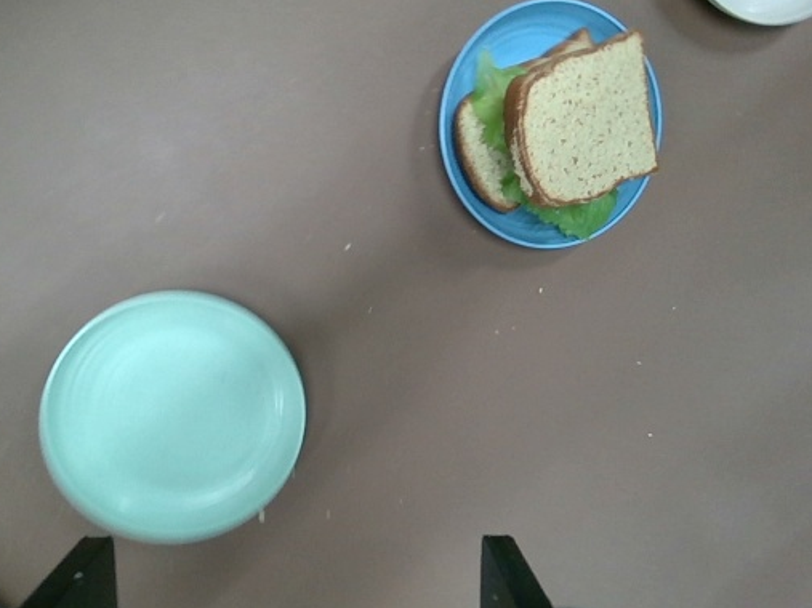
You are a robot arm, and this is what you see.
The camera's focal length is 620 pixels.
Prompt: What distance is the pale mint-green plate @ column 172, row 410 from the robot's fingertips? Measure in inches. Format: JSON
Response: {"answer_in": 13.9}

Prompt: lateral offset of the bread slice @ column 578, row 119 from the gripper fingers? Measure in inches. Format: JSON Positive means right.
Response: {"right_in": 7.4}

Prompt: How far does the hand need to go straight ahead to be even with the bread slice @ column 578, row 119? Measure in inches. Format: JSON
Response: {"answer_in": 12.4}

